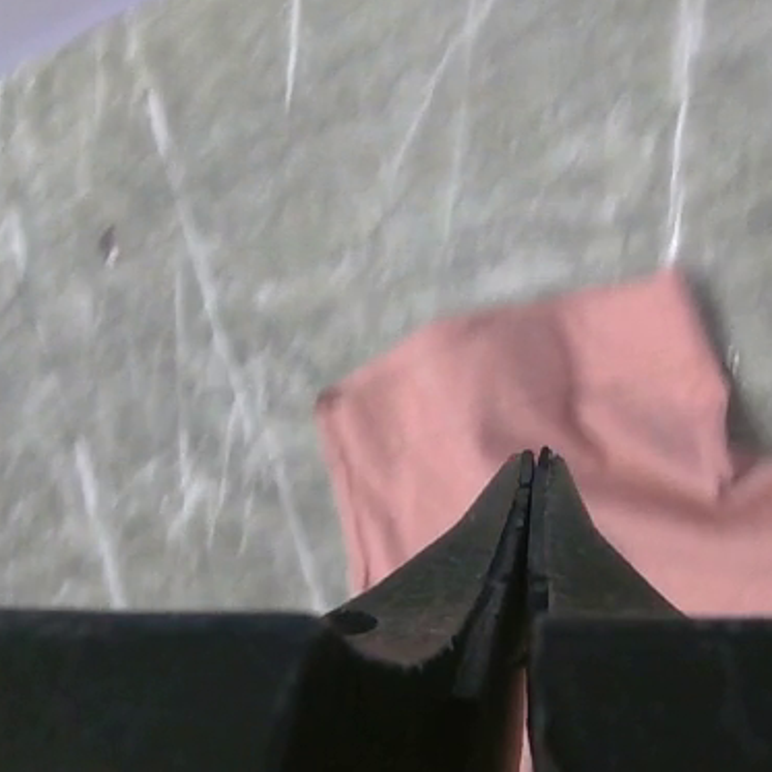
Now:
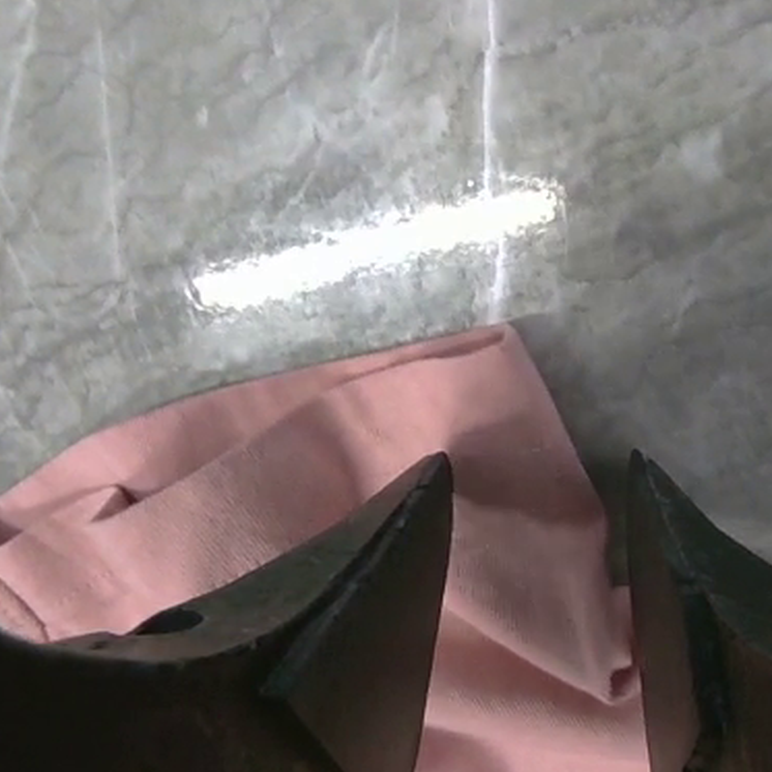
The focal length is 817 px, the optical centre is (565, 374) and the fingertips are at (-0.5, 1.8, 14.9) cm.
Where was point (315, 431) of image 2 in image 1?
[550, 334]
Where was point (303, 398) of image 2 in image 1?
[544, 314]
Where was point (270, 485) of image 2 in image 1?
[517, 366]
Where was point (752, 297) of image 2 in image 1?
out of view
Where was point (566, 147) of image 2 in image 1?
[722, 161]
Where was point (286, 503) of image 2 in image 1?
[524, 376]
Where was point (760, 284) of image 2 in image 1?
out of view
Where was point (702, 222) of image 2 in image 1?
out of view
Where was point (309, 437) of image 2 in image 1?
[545, 338]
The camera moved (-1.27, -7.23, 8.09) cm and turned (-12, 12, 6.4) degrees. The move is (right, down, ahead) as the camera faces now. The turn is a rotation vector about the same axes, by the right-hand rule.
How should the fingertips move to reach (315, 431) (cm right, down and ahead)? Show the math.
Match in image 1: (550, 334)
Lens distortion: small
Without the rotation = (550, 334) rotated by (12, -12, -6.4) degrees = (357, 166)
Disparity in y = 166 − 431 = -265 px
Pixels from centre = 166 − 374 = -208 px
Depth = (focal length × move down − pixels from centre × move ahead) ÷ disparity = (817 × (-7.23) − (-208) × 8.09) ÷ (-265) = (-5906.91 − (-1682.72)) ÷ (-265) = -4224.19 ÷ (-265) = 15.9 cm
Right of the camera = (x − centre x) × depth ÷ focal length = (315 − 565) × 15.9 ÷ 817 = -4.9 cm
Down from the camera = (y − centre y) × depth ÷ focal length = (431 − 374) × 15.9 ÷ 817 = 1.1 cm
From the fingertips = (right, down, depth) − fingertips = (-4.9, 1.1, 15.9) − (-0.5, 1.8, 14.9) = (-4.4, -0.7, 1.0) cm
Is that point where the fingertips would close? maybe
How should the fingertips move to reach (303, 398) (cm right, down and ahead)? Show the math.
Match in image 1: (544, 314)
Lens distortion: small
Without the rotation = (544, 314) rotated by (12, -12, -6.4) degrees = (348, 145)
Disparity in y = 145 − 398 = -253 px
Pixels from centre = 145 − 374 = -229 px
Depth = (focal length × move down − pixels from centre × move ahead) ÷ disparity = (817 × (-7.23) − (-229) × 8.09) ÷ (-253) = (-5906.91 − (-1852.61)) ÷ (-253) = -4054.3 ÷ (-253) = 16.0 cm
Right of the camera = (x − centre x) × depth ÷ focal length = (303 − 565) × 16.0 ÷ 817 = -5.1 cm
Down from the camera = (y − centre y) × depth ÷ focal length = (398 − 374) × 16.0 ÷ 817 = 0.5 cm
From the fingertips = (right, down, depth) − fingertips = (-5.1, 0.5, 16.0) − (-0.5, 1.8, 14.9) = (-4.6, -1.3, 1.1) cm
Is that point where the fingertips would close? no
